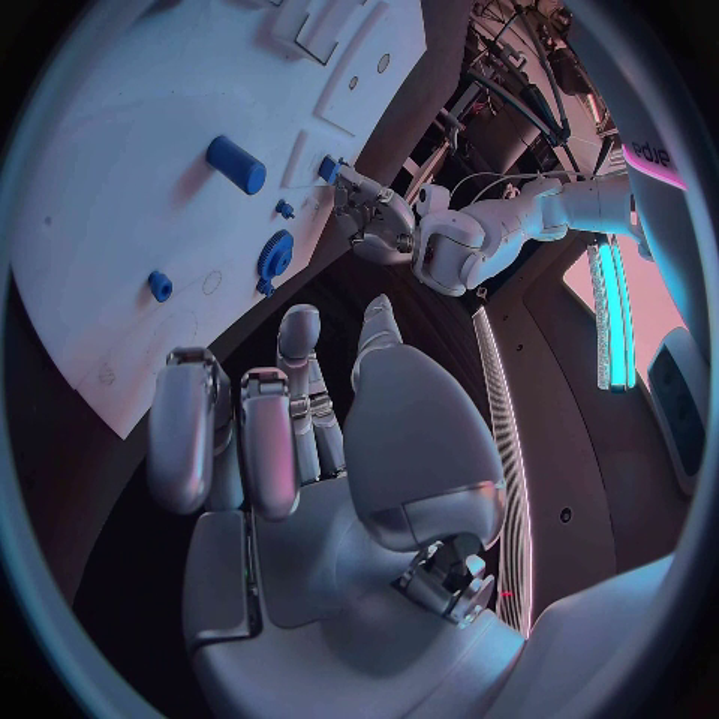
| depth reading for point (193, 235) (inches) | 4 |
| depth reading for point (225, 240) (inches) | 6 |
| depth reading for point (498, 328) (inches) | 83 |
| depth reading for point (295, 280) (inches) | 17 |
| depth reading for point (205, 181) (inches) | 4 |
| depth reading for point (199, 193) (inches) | 4 |
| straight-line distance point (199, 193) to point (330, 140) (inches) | 6 |
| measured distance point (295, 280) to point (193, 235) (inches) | 13 |
